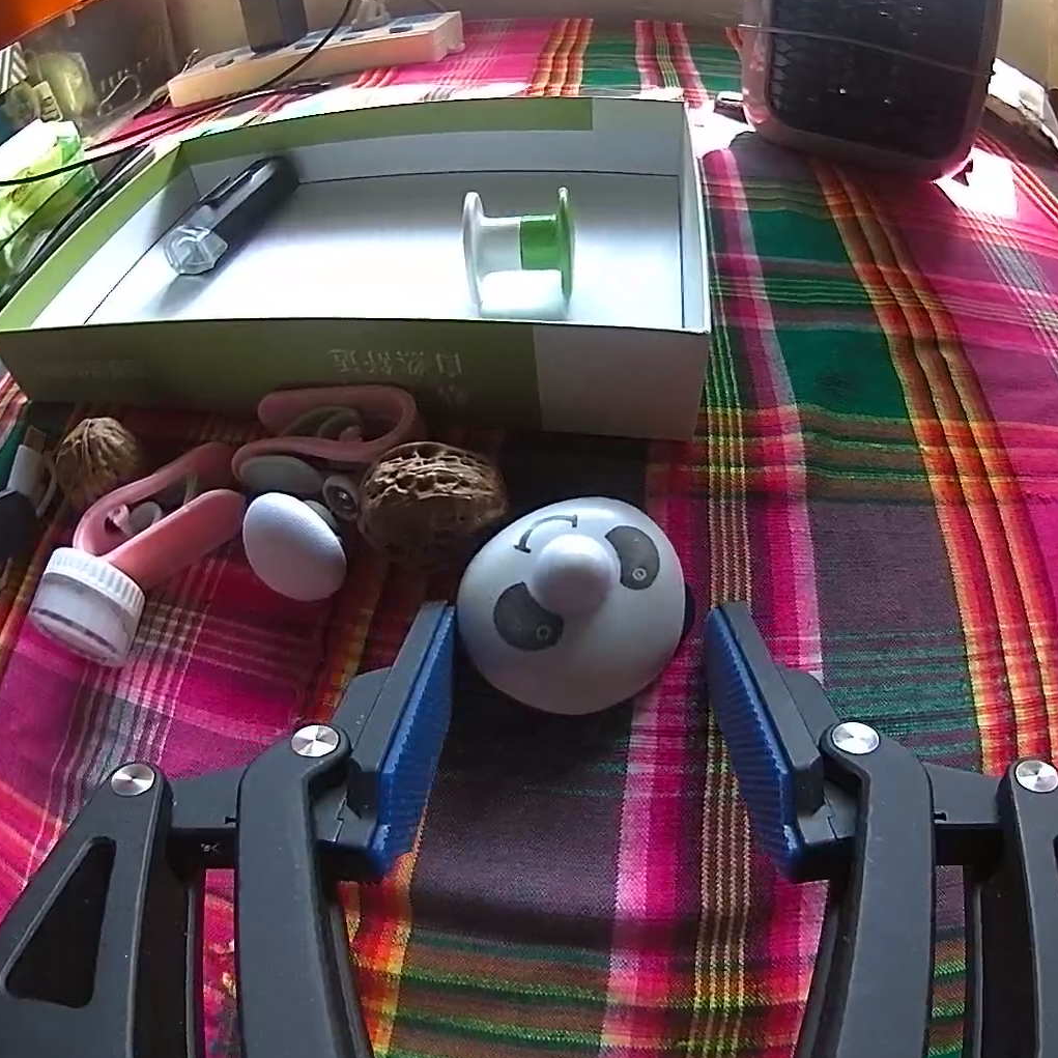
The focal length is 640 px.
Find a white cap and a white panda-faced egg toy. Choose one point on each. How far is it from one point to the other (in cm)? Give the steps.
White cap: pixel (89, 605), depth ≈ 10.7 cm
White panda-faced egg toy: pixel (572, 601), depth ≈ 10.4 cm
Gap across the image ≈ 10.6 cm
Depth gap = 10.7 − 10.4 = 0.3 cm
Total distance = √(gap across the image² + depth gap²) = √(10.6² + 0.3²) = 10.6 cm
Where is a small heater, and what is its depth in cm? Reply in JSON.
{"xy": [871, 21], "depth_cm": 19.9}
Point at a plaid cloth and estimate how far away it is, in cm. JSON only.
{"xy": [981, 479], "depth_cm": 14.8}
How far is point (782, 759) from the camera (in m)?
0.073
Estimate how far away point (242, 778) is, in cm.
6.8
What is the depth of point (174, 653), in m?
0.122
